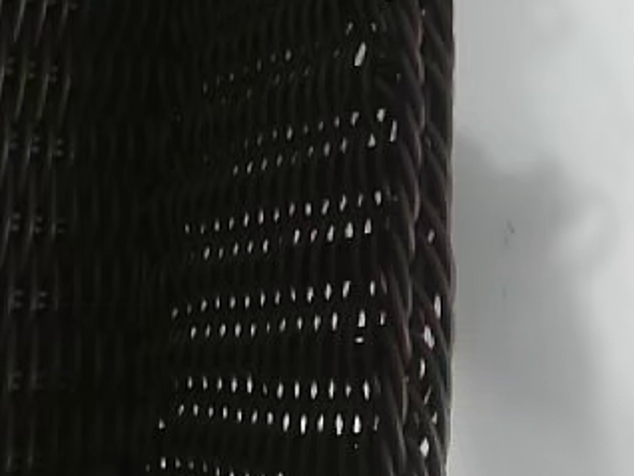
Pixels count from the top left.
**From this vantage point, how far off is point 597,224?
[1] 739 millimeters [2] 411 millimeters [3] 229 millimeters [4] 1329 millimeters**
[2] 411 millimeters

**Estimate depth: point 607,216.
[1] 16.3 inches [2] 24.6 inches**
[1] 16.3 inches

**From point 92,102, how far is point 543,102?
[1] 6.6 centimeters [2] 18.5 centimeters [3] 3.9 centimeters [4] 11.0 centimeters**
[2] 18.5 centimeters

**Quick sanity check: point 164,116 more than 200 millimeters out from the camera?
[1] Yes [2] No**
[1] Yes

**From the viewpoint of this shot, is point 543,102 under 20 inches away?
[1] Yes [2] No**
[1] Yes

